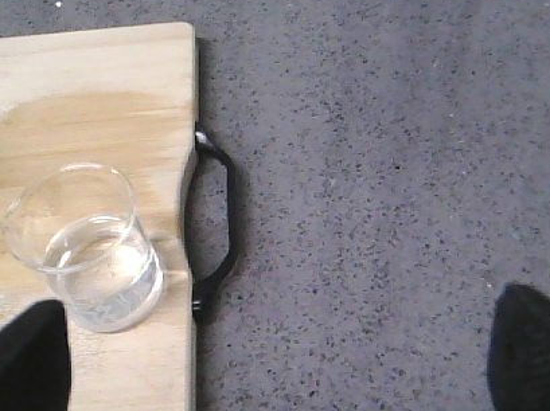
* **sideways offset of the black handle at (215, 215) from fingertips (inches; count left as positive):** 1.3
* **fingertips to the black handle at (215, 215) along approach axis (inches):** 8.0
